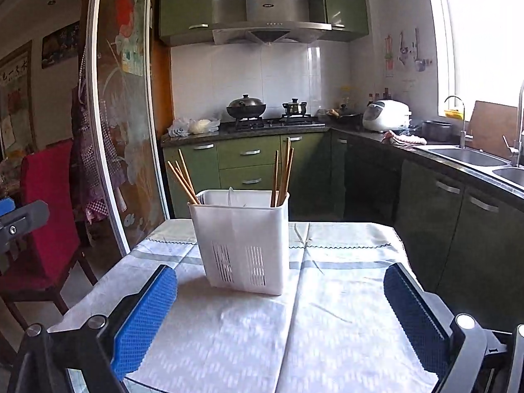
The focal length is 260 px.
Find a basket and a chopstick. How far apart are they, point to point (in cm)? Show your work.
Basket: pixel (241, 234), depth ≈ 35.7 cm
Chopstick: pixel (185, 189), depth ≈ 36.0 cm
Offset in the image plane ≈ 10.5 cm
Depth offset = 36.0 - 35.7 = 0.3 cm
Total distance = √(offset in the image plane² + depth offset²) = √(10.5² + 0.3²) = 10.5 cm
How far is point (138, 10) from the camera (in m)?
1.113
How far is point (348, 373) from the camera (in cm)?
24.7
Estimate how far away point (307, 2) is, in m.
1.956
